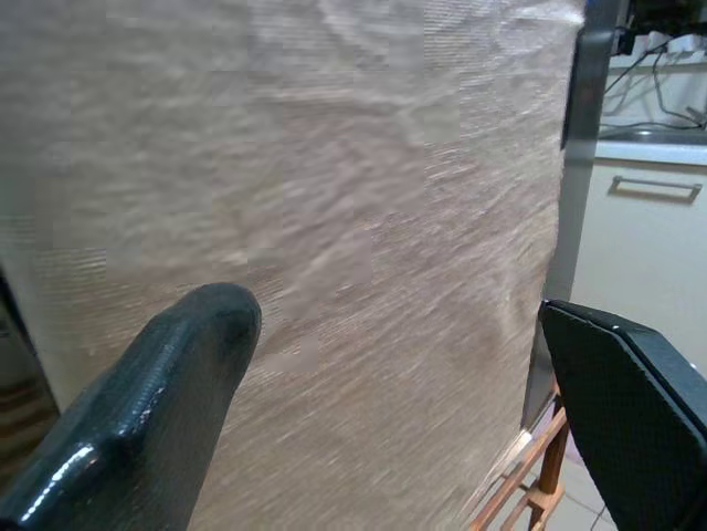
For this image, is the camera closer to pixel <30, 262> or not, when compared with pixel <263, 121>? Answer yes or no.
Yes
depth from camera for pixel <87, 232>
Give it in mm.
117 millimetres
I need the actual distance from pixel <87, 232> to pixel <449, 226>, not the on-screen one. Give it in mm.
163 millimetres
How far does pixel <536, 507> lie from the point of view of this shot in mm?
579 millimetres
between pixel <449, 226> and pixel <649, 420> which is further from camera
Pixel <449, 226>
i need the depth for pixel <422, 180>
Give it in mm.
205 millimetres
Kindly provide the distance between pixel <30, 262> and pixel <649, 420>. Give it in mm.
137 millimetres
